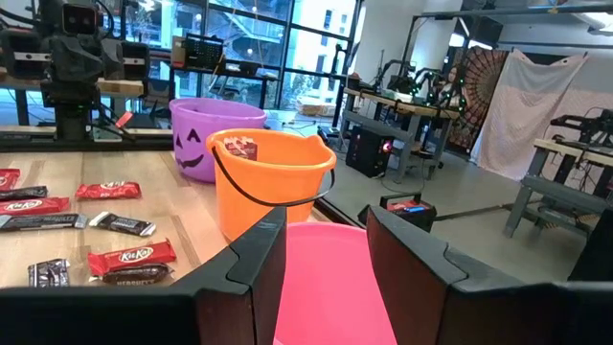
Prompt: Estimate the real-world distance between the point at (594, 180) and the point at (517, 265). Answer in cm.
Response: I get 134.6 cm.

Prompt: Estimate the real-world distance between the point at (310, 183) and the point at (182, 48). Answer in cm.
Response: I get 436.5 cm.

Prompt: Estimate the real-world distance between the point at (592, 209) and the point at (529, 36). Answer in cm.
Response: I get 351.6 cm.

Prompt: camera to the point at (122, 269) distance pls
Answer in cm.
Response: Depth: 32.6 cm.

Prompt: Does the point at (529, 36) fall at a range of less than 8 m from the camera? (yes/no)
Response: Yes

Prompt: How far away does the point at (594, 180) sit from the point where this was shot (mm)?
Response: Depth: 2763 mm.

